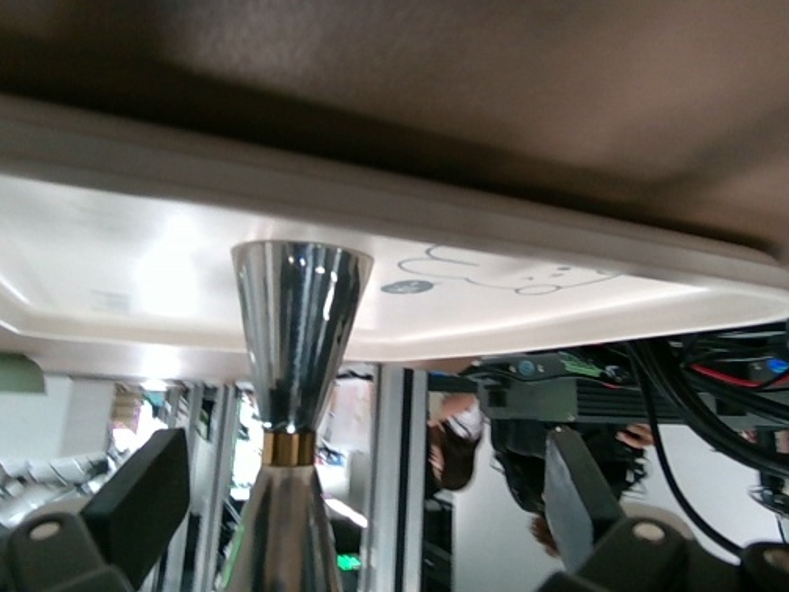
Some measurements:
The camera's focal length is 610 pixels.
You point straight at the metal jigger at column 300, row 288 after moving 0.7in left and 1.9in up.
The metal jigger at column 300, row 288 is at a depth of 6.4in.
